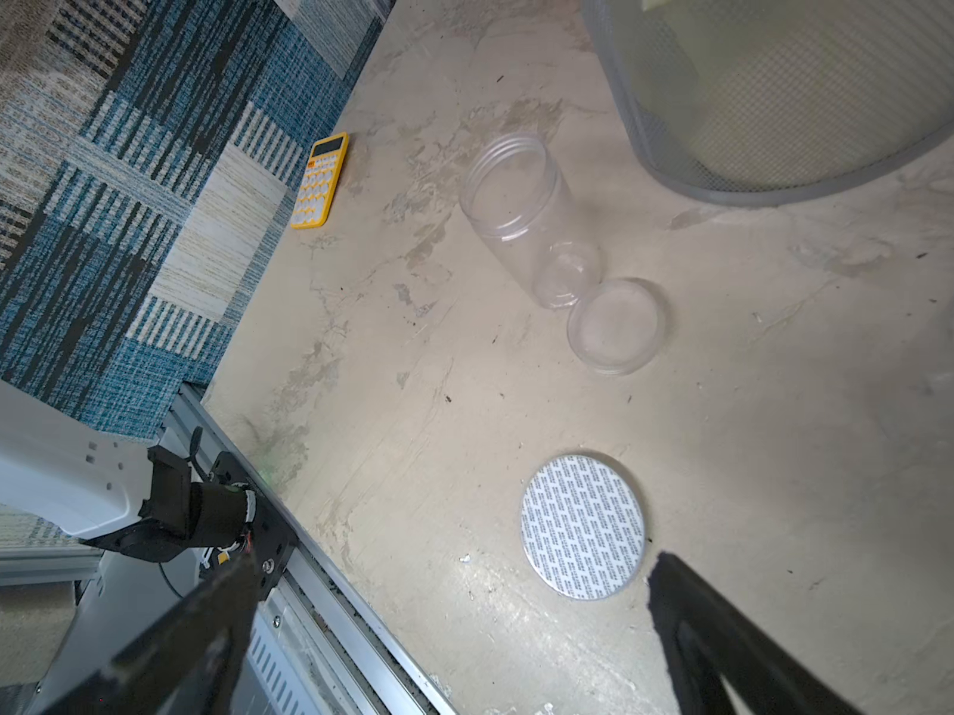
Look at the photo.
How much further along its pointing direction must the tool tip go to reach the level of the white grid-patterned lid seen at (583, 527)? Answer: Approximately 13.3 centimeters
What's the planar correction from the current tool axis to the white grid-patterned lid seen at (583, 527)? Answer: Right 8.5 centimeters, down 13.1 centimeters
